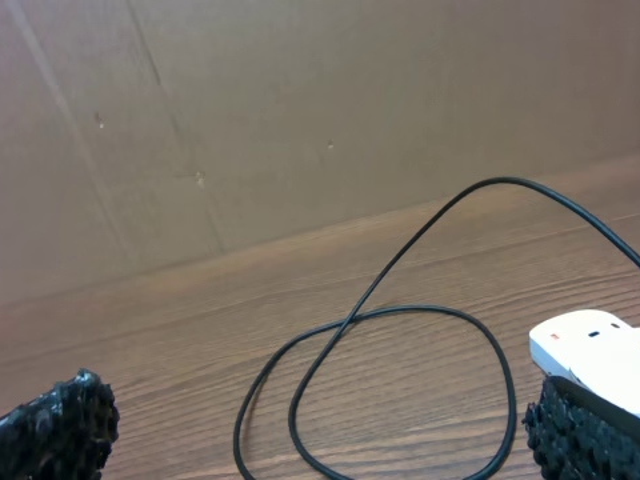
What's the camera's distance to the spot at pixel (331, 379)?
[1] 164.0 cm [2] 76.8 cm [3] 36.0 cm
3
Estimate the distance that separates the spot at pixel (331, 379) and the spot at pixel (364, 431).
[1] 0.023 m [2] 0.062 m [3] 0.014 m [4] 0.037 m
2
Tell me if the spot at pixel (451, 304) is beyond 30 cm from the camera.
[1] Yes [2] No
1
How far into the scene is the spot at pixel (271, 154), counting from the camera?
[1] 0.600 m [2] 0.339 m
1
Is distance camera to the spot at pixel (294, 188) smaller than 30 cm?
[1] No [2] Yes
1
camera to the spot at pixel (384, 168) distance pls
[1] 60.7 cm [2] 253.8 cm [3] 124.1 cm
1
